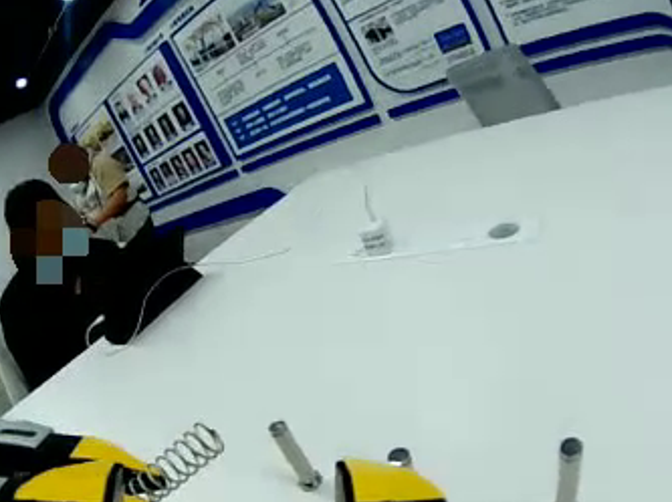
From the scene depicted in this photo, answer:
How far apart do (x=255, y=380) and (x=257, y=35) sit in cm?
248.3

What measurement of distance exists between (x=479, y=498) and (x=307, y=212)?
78.6 centimetres

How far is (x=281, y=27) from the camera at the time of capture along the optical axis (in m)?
2.27

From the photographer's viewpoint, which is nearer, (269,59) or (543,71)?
(543,71)

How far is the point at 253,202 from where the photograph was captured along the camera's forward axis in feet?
10.52

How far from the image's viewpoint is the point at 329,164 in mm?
2698

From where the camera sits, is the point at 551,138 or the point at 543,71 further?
the point at 543,71

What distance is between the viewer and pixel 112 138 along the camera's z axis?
3589mm

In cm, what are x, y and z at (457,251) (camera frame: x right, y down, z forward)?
(14.4, -0.1, 48.8)

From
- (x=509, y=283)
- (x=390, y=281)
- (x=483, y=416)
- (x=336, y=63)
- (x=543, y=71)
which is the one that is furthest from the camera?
(x=336, y=63)

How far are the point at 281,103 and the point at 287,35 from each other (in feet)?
1.51

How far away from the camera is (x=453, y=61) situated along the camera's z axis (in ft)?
6.46

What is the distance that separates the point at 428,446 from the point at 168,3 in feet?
10.33

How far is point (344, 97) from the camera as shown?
2.38 m

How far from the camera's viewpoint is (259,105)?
266.9 cm

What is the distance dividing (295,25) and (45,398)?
2.31 metres

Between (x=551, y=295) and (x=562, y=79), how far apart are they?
1900 mm

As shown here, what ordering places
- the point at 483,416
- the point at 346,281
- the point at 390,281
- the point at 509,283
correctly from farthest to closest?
1. the point at 346,281
2. the point at 390,281
3. the point at 509,283
4. the point at 483,416

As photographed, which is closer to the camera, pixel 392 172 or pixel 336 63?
pixel 392 172

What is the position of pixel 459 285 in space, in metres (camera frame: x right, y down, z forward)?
(0.127, 0.033, 0.421)

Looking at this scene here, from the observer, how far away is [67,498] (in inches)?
2.38

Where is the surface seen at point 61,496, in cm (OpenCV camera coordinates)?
(-5.1, 5.0, 6.1)

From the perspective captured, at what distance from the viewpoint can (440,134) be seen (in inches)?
88.07
